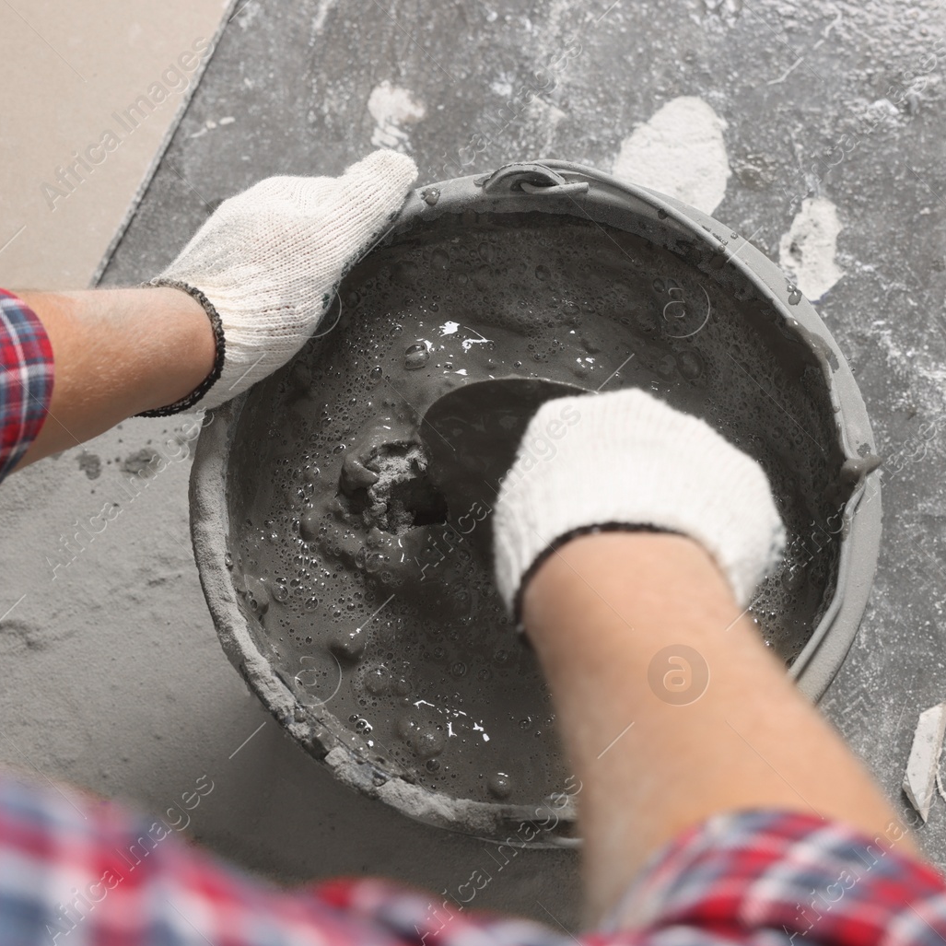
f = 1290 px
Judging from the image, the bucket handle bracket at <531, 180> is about 44 millimeters long.
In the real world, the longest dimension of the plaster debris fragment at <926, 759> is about 61 millimeters.
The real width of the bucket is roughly 295 millimeters.
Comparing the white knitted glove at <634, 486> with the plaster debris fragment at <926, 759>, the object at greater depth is the plaster debris fragment.
